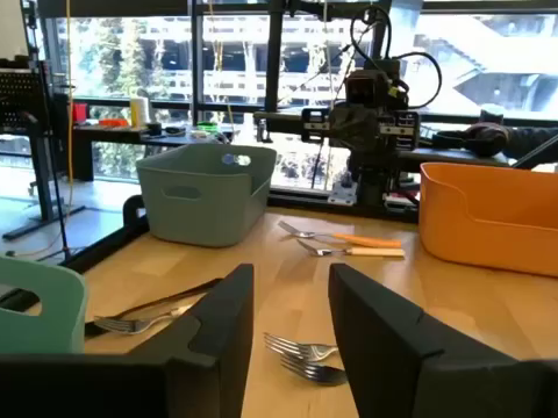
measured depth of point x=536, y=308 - 46.7 cm.
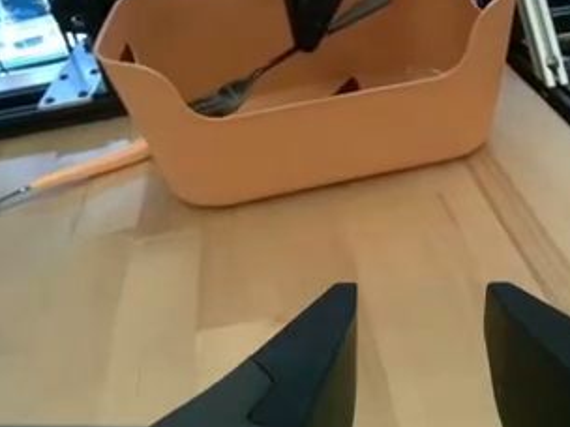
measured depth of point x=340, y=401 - 8.2 cm.
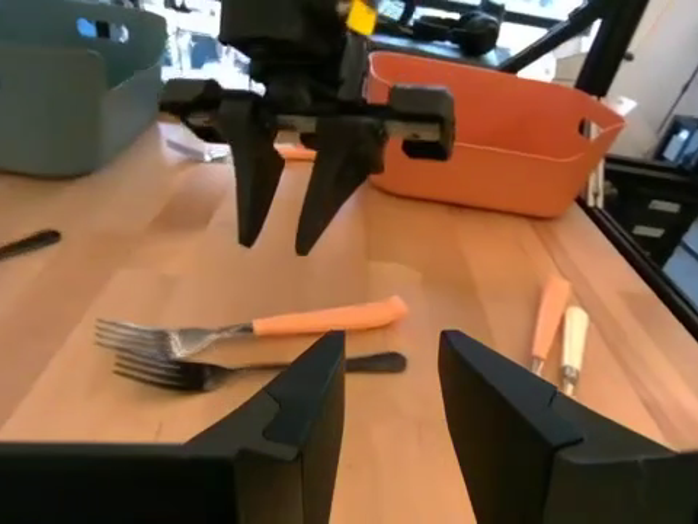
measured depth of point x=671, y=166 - 71.7 cm.
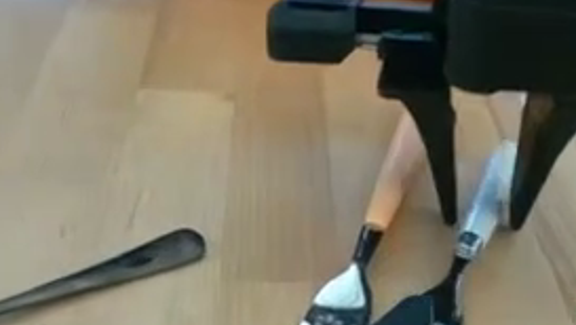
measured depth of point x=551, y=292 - 27.5 cm.
